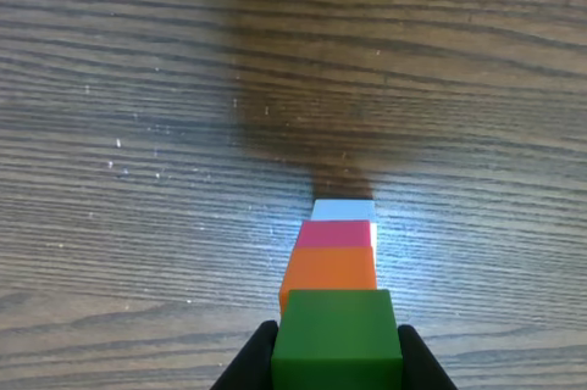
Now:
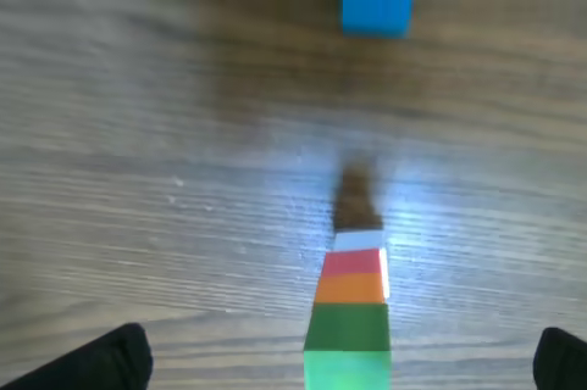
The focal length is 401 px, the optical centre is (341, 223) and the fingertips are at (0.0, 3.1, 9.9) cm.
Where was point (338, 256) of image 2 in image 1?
[316, 227]
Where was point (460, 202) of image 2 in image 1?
[464, 162]
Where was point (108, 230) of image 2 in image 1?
[31, 205]
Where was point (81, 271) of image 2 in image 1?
[2, 256]
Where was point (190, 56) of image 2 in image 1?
out of view
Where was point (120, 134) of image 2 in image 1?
[36, 78]
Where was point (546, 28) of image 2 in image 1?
out of view
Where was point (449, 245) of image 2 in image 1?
[451, 216]
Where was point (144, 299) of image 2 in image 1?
[86, 289]
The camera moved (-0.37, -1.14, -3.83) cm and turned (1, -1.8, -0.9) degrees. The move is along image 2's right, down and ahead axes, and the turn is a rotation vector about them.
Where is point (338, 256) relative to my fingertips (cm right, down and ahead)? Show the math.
Same point in image 1: (316, 227)
Lens distortion: small
Corrected for the turn = (316, 227) rotated by (-1, 1.8, 0.9) degrees = (329, 234)
Disparity in y = 234 - 256 = -22 px
Pixels from centre = 234 - 223 = 11 px
Depth = (focal length * move down - pixels from centre * move ahead) / disparity = (401 * (-1.14) - 11 * (-3.83)) / (-22) = (-457.14 - (-42.13)) / (-22) = -415.01 / (-22) = 18.9 cm
Right of the camera = (x - centre x) * depth / focal length = (338 - 341) * 18.9 / 401 = -0.1 cm
Down from the camera = (y - centre y) * depth / focal length = (256 - 223) * 18.9 / 401 = 1.6 cm
Offset = (right, down, depth) - fingertips = (-0.1, 1.6, 18.9) - (0.0, 3.1, 9.9) = (-0.1, -1.5, 9.0) cm
Would closing now pinch that exact spot? no
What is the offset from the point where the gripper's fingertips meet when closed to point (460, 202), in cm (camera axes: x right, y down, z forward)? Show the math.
Same point in image 1: (464, 162)
Lens distortion: small
Corrected for the turn = (464, 162) rotated by (-1, 1.8, 0.9) degrees = (478, 171)
Disparity in y = 171 - 202 = -31 px
Pixels from centre = 171 - 223 = -52 px
Depth = (focal length * move down - pixels from centre * move ahead) / disparity = (401 * (-1.14) - (-52) * (-3.83)) / (-31) = (-457.14 - 199.16) / (-31) = -656.3 / (-31) = 21.2 cm
Right of the camera = (x - centre x) * depth / focal length = (460 - 341) * 21.2 / 401 = 6.3 cm
Down from the camera = (y - centre y) * depth / focal length = (202 - 223) * 21.2 / 401 = -1.1 cm
Offset = (right, down, depth) - fingertips = (6.3, -1.1, 21.2) - (0.0, 3.1, 9.9) = (6.3, -4.2, 11.3) cm
Would closing now pinch that exact spot? no
